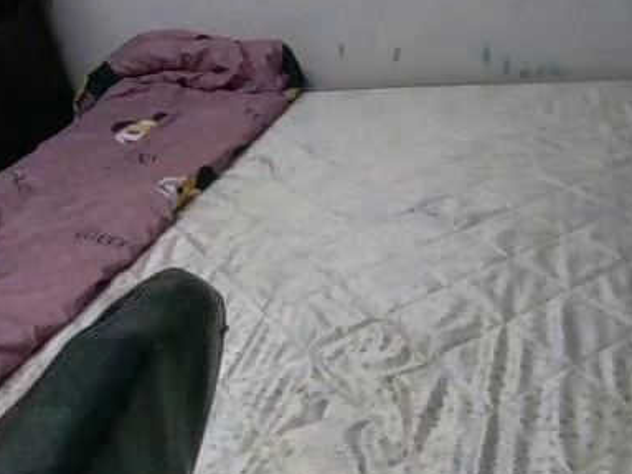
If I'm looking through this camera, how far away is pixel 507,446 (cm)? 55.3
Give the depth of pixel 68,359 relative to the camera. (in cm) 7.3
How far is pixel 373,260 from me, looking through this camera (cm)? 84.7
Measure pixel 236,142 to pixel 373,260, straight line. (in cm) 47.1
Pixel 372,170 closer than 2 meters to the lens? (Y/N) Y
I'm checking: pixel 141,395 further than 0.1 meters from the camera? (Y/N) N
